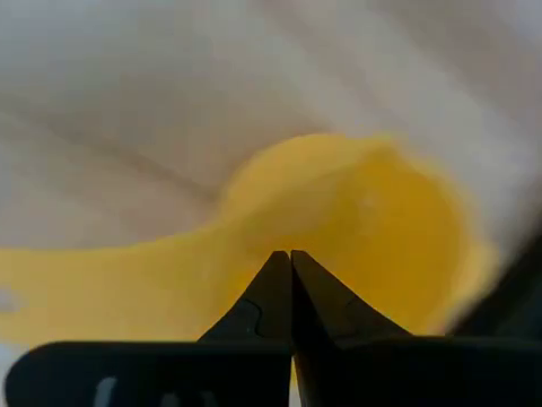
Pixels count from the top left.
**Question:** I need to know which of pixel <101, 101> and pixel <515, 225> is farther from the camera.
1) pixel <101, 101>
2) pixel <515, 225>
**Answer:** 2

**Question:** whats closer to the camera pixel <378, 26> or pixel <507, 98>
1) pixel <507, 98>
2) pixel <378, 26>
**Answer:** 2

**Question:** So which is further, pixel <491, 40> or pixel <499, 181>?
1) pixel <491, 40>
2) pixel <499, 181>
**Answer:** 2

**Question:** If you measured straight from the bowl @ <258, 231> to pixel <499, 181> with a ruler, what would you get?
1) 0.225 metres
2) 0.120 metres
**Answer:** 2

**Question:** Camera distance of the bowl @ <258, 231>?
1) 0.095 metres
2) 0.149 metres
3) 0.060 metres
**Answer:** 2

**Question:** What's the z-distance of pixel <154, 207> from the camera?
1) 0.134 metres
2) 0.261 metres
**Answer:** 1

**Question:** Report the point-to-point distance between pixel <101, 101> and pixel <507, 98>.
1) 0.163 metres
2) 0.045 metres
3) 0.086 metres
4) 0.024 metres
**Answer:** 1

